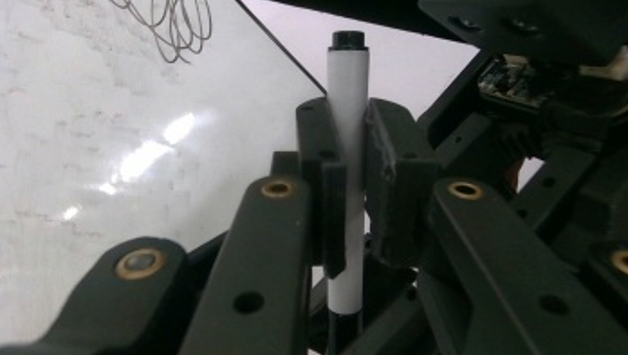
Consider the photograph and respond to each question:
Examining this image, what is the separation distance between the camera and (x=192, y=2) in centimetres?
23.4

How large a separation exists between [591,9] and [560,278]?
0.057 metres

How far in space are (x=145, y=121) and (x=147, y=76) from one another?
2.6cm

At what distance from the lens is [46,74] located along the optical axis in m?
0.181

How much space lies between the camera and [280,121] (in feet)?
0.795

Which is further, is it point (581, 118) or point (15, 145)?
point (15, 145)

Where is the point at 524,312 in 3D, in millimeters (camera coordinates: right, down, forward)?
(28, 18, 51)

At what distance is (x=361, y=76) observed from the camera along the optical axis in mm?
104

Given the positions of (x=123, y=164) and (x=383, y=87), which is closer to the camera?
(x=123, y=164)

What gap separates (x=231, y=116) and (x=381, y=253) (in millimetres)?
157

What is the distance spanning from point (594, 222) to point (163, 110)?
0.191 m

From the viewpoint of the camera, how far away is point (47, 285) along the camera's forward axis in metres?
0.160

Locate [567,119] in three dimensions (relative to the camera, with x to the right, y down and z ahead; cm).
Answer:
(6.5, -1.5, 9.8)

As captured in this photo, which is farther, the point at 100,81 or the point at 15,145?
the point at 100,81

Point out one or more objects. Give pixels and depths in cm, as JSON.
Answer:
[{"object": "marker", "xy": [347, 107], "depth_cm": 10.6}]

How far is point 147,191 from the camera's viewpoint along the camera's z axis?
0.190 m

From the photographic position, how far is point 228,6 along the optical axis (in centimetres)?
24.7

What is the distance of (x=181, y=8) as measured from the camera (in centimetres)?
22.9
